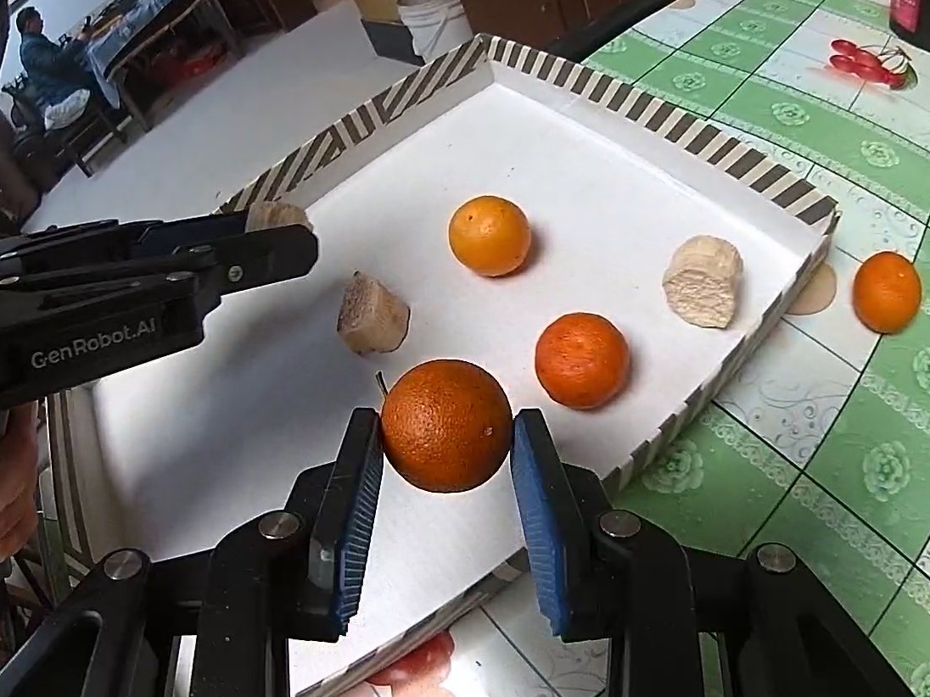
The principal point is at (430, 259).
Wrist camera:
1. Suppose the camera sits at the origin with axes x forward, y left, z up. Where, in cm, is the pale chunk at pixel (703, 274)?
(16.9, -9.5, 0.7)
